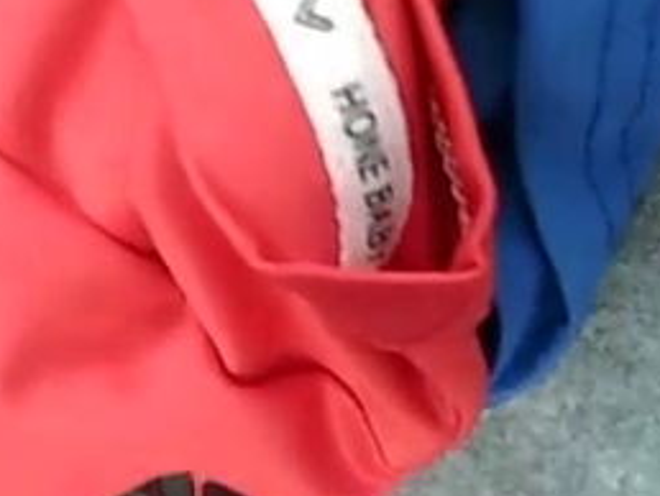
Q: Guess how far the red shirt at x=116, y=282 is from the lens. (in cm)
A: 15.7 cm
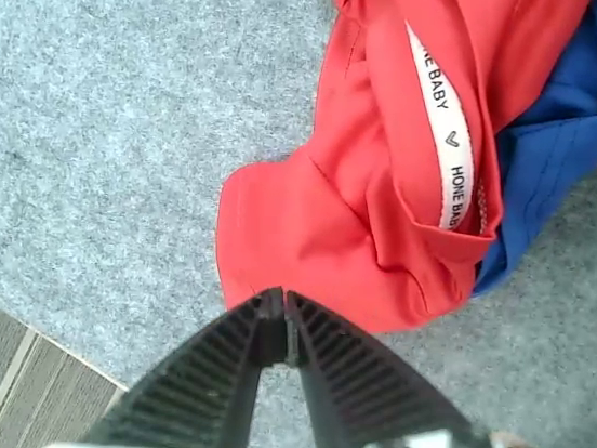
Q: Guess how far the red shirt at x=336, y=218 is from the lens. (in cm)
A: 18.1 cm
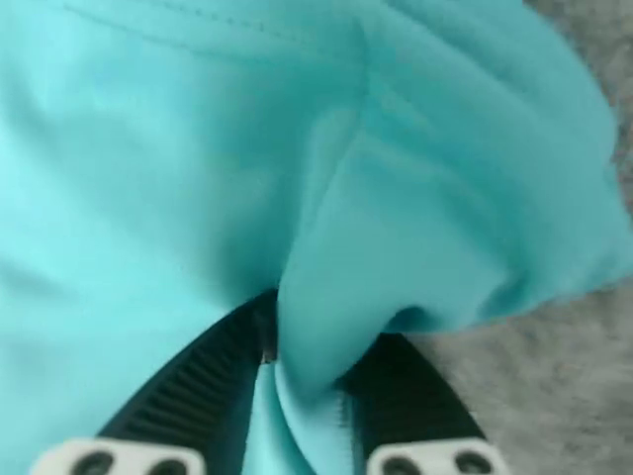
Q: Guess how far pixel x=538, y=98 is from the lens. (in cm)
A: 9.1 cm
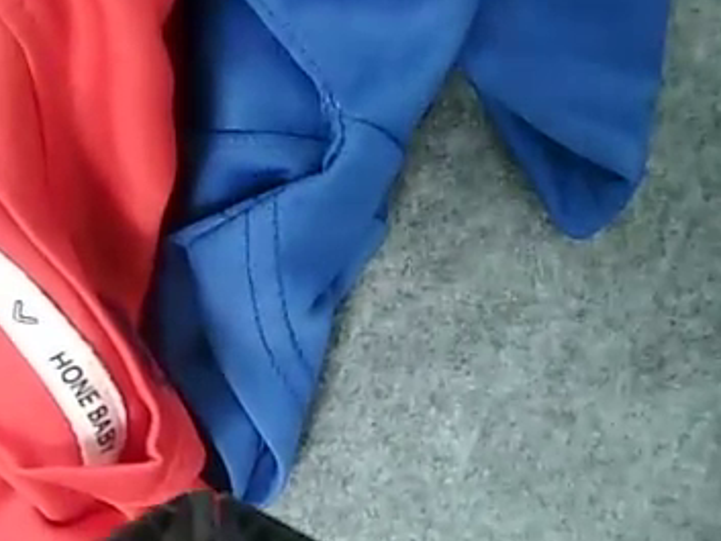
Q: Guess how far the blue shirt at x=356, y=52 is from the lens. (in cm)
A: 16.7 cm
